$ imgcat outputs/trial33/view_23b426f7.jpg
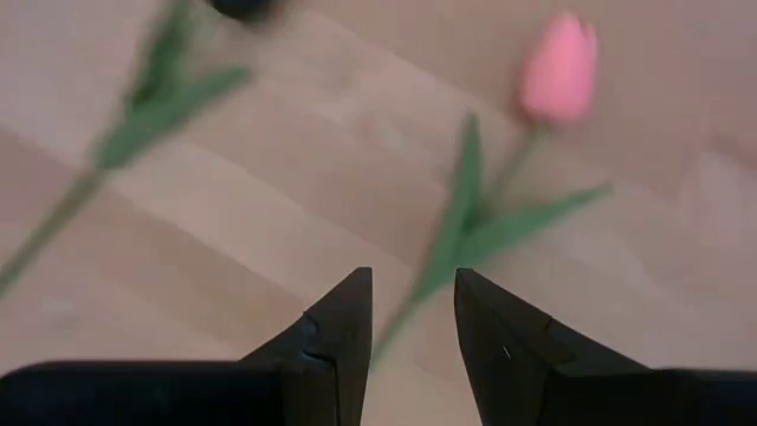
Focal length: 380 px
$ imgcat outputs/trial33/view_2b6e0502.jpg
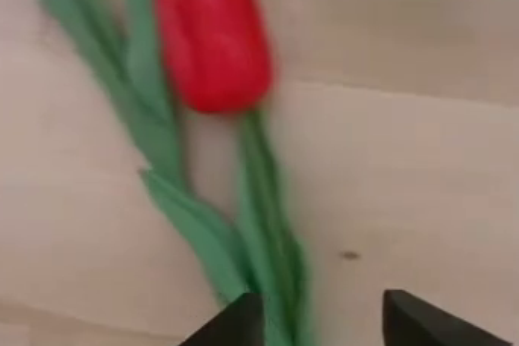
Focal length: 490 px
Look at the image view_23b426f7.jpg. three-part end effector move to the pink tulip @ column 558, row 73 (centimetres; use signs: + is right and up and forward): (7, 5, 8)
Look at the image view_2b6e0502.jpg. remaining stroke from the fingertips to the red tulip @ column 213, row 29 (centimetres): 5
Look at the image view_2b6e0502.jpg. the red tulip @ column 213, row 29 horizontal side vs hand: left
